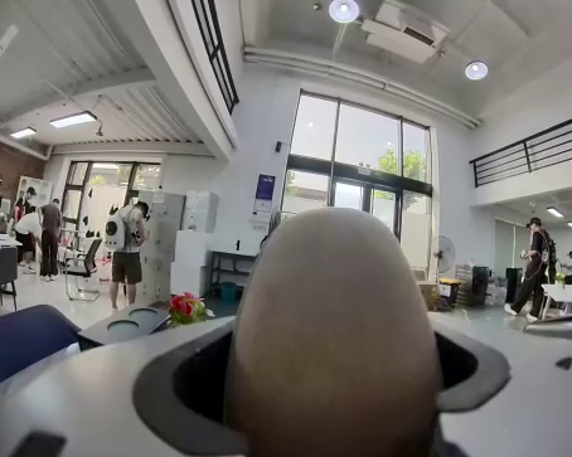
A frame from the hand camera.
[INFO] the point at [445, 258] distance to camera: 3.113 m
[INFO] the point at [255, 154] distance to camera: 3.362 m
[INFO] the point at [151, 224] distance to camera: 2.858 m
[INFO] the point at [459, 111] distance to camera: 3.118 m
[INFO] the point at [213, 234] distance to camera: 3.201 m
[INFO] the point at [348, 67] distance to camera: 3.091 m
